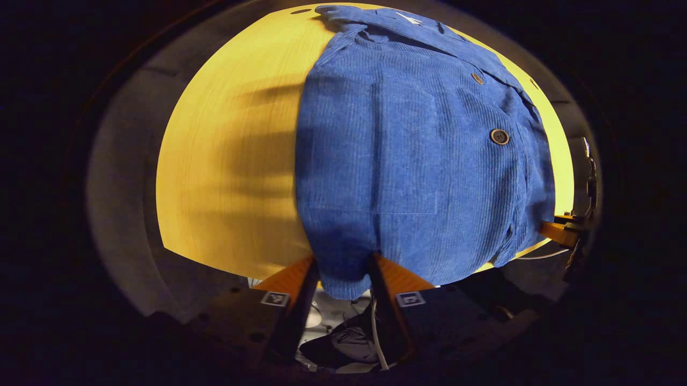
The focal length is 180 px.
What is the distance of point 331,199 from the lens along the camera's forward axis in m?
0.129

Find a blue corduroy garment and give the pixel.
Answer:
(418, 161)

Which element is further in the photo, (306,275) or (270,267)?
(270,267)

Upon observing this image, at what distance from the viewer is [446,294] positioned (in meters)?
0.065

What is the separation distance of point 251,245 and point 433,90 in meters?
0.246

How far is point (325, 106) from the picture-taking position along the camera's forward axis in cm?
12.4

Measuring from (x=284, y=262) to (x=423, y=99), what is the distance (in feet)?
0.700

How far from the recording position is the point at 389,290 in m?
0.082

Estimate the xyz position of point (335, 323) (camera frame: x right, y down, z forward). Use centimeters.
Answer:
(-5.8, 91.7, 81.6)

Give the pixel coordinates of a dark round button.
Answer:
(499, 136)

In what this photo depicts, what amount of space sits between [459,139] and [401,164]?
0.220ft

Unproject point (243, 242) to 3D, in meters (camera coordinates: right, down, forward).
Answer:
(-0.101, 0.052, 0.146)

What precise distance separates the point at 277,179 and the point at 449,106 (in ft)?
0.579

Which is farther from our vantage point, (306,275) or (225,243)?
(225,243)

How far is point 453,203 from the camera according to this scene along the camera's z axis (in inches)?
5.09

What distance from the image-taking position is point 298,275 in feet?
0.334

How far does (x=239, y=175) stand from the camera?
0.140 meters

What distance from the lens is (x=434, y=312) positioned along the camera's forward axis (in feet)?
0.176
